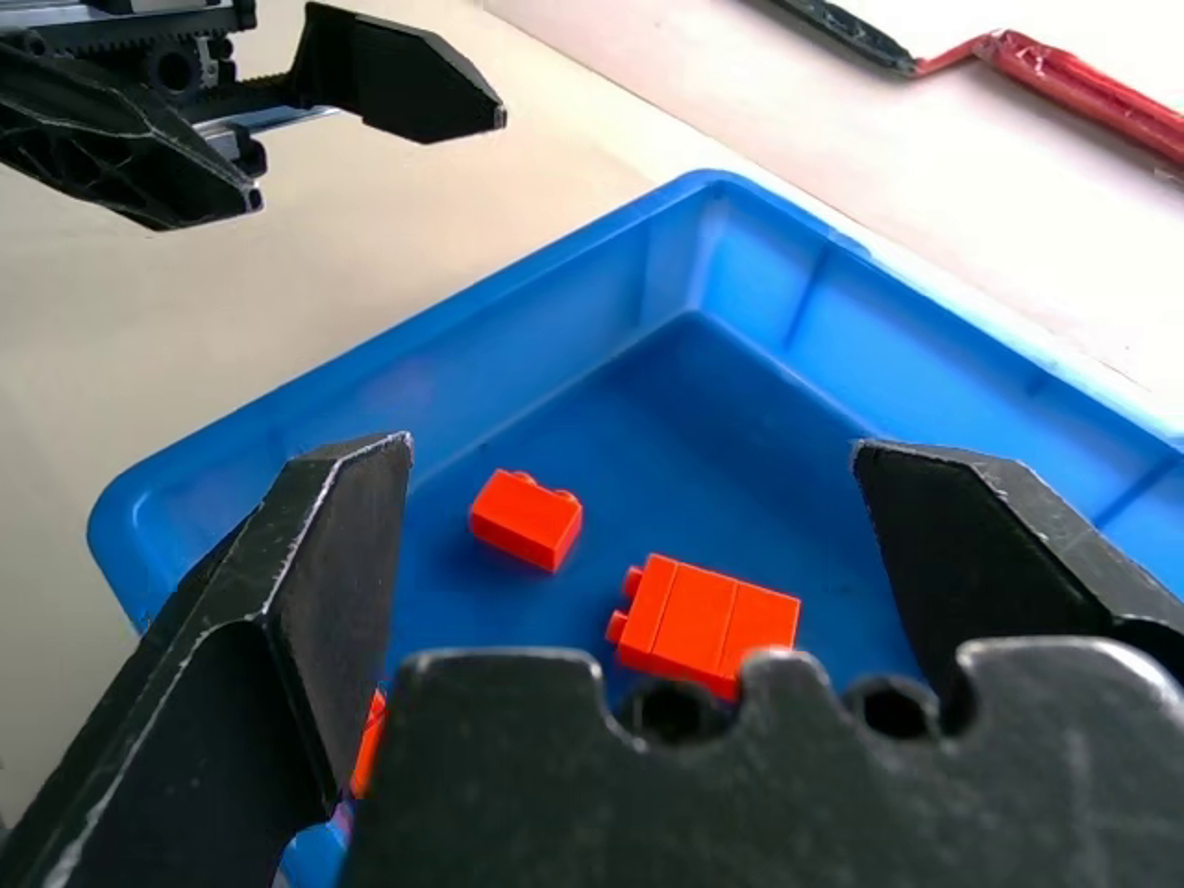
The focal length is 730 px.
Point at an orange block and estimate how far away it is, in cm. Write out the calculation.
Position in the image: (531, 522)
Opposite edges: (480, 494), (574, 541)
Size in the image = sqrt((574 - 480)^2 + (541 - 494)^2) = 105 px
Physical size: about 3.4 cm
Depth = focal length * physical size / size in the image = 730 * 3.4 / 105 = 23.6 cm
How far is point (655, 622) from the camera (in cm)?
20.2
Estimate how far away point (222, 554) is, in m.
0.065
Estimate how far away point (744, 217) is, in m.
0.280
